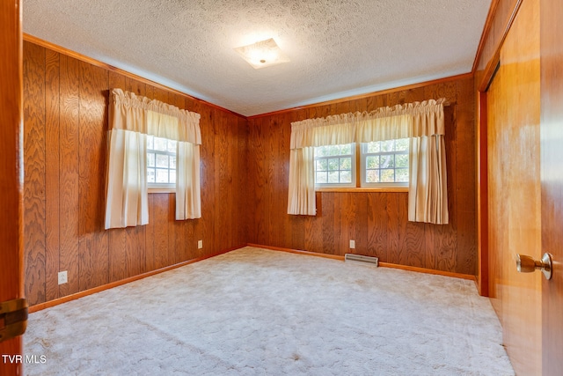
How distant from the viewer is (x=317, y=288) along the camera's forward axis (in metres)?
2.77

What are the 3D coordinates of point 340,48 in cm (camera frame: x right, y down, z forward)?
(58, -135, 253)

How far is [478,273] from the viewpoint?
8.94 feet

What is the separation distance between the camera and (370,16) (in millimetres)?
2064

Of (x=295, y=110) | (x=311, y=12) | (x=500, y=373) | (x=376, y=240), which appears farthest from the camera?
(x=295, y=110)

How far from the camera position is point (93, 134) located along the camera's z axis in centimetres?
270

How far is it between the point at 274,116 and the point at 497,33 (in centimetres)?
320

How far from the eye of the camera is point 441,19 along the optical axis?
6.95ft

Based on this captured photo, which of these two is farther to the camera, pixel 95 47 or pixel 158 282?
pixel 158 282

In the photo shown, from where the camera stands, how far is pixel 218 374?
59.3 inches

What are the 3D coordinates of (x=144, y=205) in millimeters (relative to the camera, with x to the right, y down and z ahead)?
(-1594, 205, 3039)

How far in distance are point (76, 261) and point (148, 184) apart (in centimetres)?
110

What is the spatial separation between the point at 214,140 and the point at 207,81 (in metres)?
1.08

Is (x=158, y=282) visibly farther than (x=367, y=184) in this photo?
No

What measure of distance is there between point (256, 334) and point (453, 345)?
1.35 m

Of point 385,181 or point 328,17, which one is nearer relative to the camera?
point 328,17

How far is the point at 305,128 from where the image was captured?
162 inches

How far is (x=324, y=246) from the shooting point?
402cm

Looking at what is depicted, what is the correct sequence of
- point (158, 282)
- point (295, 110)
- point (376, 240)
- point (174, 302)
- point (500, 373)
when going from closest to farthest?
1. point (500, 373)
2. point (174, 302)
3. point (158, 282)
4. point (376, 240)
5. point (295, 110)

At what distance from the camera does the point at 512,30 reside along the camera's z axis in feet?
5.02

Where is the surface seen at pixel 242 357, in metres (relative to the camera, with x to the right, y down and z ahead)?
(-0.25, 1.07, 1.65)

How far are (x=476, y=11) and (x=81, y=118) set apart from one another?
142 inches

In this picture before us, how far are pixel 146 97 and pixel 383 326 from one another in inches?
135
